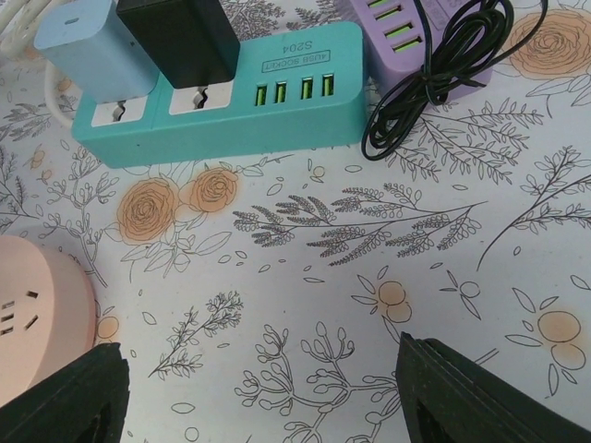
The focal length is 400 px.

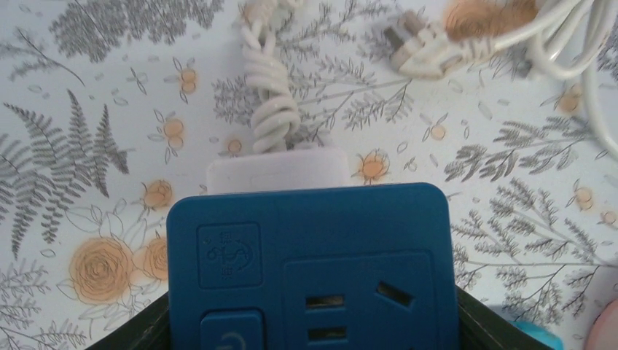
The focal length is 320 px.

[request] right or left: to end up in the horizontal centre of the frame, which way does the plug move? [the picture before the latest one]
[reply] Right.
